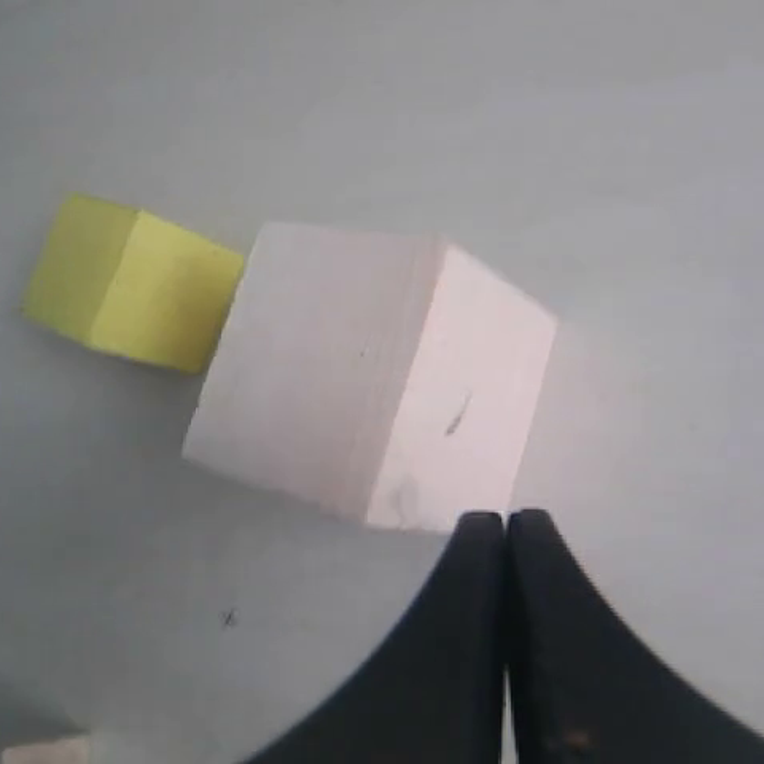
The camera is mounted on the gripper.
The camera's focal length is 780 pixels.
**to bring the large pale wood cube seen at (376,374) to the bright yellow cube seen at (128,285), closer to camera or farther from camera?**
farther

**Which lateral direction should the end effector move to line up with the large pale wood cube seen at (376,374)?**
left

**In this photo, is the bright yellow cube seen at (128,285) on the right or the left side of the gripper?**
left

